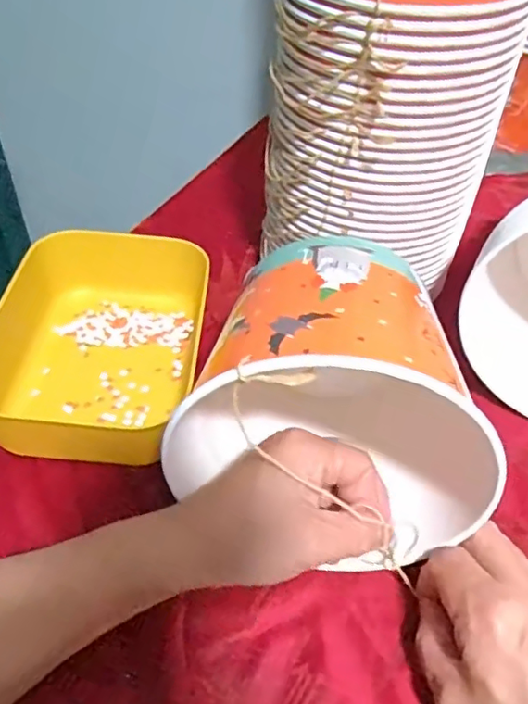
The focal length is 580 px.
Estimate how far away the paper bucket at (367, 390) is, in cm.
33.9
